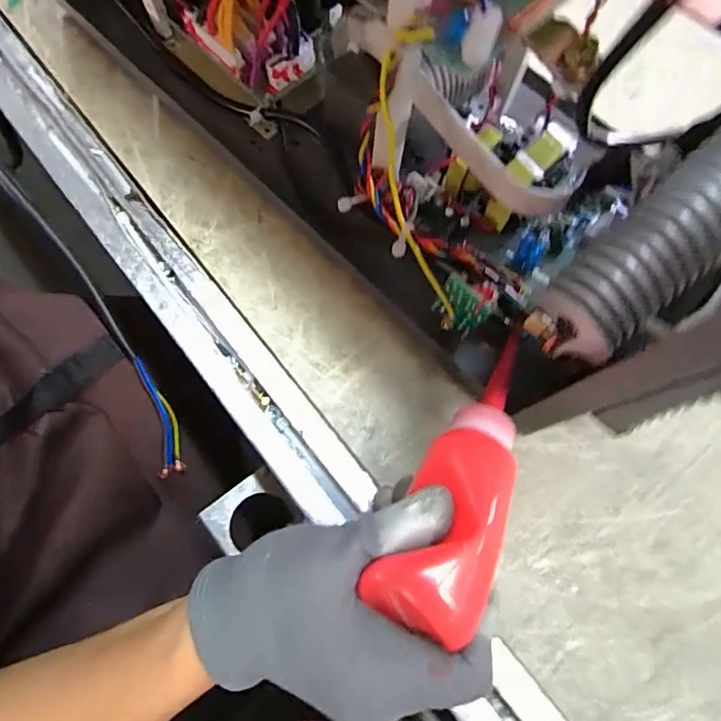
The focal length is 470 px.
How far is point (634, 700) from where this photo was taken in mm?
228

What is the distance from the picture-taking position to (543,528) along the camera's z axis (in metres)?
0.25

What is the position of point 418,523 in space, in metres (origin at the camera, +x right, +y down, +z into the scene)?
(0.022, 0.063, 0.180)

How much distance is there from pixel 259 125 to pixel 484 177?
0.546 feet

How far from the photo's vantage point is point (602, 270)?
182 mm

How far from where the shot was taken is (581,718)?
226 mm

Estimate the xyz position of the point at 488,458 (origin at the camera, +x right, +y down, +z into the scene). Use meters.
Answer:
(0.055, 0.042, 0.201)

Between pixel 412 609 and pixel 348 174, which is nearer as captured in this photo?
pixel 412 609

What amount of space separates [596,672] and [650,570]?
60 mm

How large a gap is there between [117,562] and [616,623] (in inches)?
13.99

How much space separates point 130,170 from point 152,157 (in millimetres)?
17

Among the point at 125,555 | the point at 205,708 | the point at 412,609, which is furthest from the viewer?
the point at 205,708

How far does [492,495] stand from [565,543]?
0.313 feet

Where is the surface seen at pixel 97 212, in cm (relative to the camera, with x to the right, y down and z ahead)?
(-17.1, -9.7, 30.5)

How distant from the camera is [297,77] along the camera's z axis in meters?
0.30

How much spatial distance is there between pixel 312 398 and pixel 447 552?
12.8cm

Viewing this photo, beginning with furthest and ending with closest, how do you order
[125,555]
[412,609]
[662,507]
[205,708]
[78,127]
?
[205,708] → [125,555] → [78,127] → [662,507] → [412,609]

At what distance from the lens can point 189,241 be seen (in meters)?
0.30

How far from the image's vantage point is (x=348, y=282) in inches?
11.61

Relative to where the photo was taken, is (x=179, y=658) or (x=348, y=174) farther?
(x=348, y=174)

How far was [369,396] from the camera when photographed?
0.27 meters

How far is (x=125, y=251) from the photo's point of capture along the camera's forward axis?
295 mm

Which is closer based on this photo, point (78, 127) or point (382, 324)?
point (382, 324)
